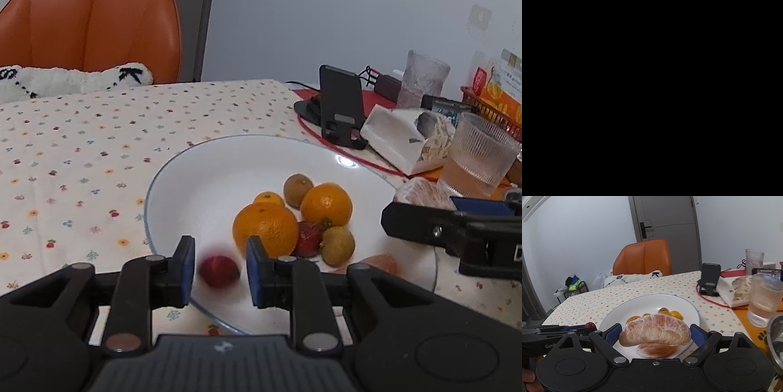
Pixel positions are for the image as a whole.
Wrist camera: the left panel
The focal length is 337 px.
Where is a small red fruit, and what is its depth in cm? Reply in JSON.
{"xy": [219, 272], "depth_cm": 18.9}
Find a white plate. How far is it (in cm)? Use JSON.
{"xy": [208, 188], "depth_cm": 25.9}
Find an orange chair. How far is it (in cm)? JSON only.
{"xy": [81, 29], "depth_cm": 67.4}
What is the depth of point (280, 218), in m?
0.21
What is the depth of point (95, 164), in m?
0.29
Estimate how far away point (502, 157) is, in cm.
27.5
